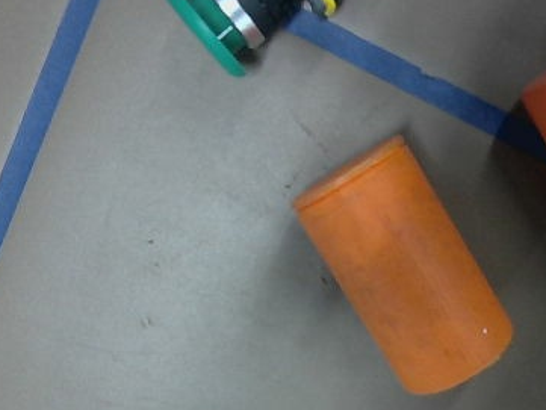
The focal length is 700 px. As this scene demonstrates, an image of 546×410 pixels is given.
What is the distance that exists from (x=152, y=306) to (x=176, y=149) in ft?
0.20

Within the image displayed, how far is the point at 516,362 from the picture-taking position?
267mm

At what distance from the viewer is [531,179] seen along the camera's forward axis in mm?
259

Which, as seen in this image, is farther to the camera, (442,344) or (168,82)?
(168,82)

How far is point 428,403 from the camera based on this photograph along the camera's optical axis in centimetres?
27.3

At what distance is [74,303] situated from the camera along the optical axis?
28.2 cm

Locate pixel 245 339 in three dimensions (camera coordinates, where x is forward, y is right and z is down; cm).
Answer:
(27.7, -1.1, 5.3)

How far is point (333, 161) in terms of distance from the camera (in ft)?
0.87

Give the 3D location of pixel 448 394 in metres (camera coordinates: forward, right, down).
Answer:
(0.271, 0.070, 0.076)

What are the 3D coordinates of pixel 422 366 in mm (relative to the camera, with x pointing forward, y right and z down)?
(230, 50, 55)

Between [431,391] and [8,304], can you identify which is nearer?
[431,391]

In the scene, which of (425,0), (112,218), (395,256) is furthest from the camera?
(112,218)

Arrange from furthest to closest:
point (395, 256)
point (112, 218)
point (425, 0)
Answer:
point (112, 218) → point (425, 0) → point (395, 256)

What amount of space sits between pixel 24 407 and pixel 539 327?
20.9 centimetres

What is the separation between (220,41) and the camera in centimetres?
23.1

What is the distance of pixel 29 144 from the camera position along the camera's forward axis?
10.86 inches

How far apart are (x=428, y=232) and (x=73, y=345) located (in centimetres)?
15.0

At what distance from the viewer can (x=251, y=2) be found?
0.23m

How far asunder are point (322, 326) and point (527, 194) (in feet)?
0.31

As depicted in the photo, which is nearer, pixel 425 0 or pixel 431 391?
pixel 431 391

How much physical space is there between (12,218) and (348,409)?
0.493 feet

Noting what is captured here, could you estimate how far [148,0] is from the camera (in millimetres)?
265
